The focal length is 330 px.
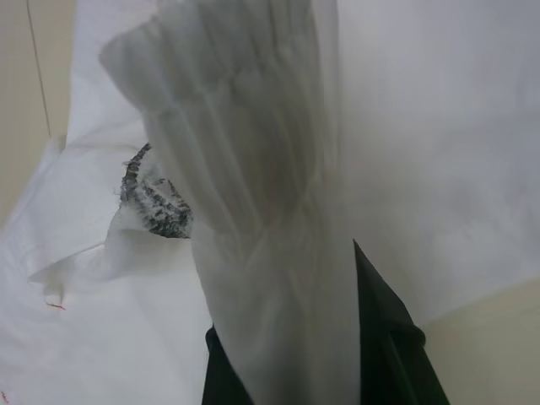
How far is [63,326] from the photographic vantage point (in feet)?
0.640

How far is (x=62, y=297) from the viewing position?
18.3 centimetres

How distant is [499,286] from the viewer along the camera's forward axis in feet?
0.421

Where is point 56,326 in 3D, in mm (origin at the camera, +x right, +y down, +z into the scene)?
(-129, 73, 199)

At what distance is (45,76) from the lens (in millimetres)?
245

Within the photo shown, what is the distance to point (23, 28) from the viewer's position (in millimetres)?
262

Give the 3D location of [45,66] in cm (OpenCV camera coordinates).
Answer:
(-16.8, -10.4, 24.6)

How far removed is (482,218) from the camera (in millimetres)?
130

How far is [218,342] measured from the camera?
7.0cm

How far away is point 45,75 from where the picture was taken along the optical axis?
0.245m

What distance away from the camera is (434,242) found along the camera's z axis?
0.441ft

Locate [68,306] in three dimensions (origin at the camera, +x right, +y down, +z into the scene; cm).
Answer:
(-11.2, 5.7, 18.4)
